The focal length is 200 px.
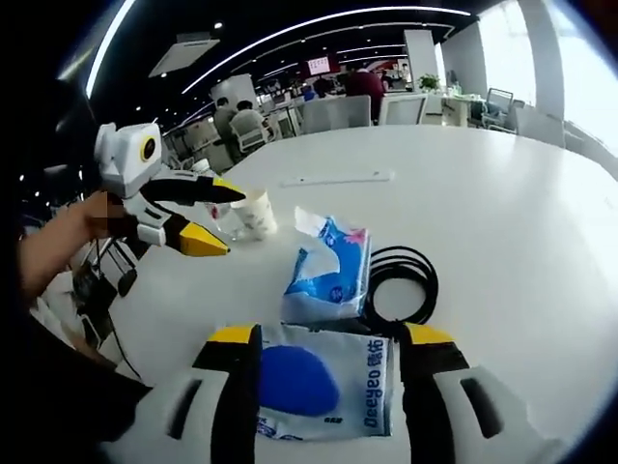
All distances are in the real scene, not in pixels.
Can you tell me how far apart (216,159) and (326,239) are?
4631 millimetres

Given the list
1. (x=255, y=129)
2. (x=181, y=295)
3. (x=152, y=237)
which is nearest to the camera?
(x=152, y=237)

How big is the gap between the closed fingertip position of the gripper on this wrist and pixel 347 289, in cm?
8.0

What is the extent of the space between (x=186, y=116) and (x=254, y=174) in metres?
5.595

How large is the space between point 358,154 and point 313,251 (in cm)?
49.6

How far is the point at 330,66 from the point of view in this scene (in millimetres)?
2651

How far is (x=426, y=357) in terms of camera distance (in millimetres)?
67

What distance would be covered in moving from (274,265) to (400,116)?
121.5 centimetres

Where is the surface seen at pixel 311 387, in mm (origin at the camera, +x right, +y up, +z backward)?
(-16, -153, -165)

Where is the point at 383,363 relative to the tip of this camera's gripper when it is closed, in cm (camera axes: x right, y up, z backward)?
(4.3, -6.8, -3.6)

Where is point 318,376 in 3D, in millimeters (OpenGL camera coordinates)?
(-9, -143, -173)

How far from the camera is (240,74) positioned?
3449 mm

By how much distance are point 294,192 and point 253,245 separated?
0.189m

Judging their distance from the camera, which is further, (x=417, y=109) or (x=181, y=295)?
(x=417, y=109)

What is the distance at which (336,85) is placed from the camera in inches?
110.41

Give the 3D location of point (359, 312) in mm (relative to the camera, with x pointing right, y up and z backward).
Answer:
(33, -78, -195)

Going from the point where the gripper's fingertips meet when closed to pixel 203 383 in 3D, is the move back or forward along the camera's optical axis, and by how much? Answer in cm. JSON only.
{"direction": "back", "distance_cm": 7.8}

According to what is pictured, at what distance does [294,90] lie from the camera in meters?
3.227

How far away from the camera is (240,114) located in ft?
8.628

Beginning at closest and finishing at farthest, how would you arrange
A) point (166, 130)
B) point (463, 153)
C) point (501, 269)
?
point (501, 269), point (463, 153), point (166, 130)

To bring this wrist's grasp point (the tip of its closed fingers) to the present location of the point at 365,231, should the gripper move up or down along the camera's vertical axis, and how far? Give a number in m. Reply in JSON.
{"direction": "up", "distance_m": 0.061}

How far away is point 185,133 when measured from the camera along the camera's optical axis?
149.64 inches

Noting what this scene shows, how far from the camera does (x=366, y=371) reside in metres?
0.165

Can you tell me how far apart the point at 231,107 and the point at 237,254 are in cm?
366.4

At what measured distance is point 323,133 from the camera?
37.73 inches

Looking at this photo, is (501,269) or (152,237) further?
(501,269)
